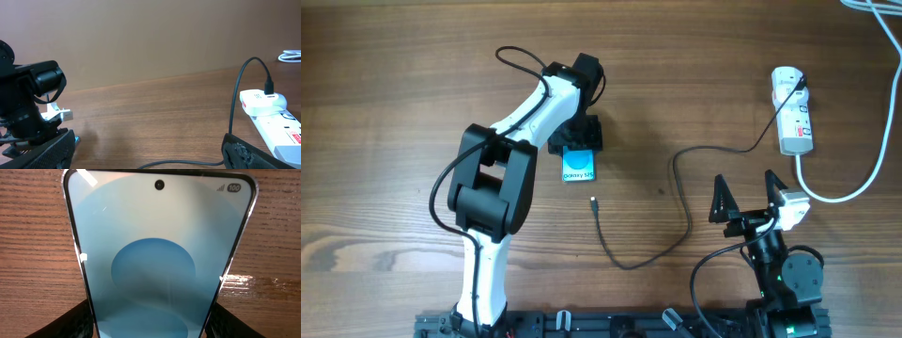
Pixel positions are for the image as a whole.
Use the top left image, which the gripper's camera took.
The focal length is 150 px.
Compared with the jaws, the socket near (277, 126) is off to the right.
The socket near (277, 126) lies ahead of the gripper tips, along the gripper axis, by 0.14 metres.
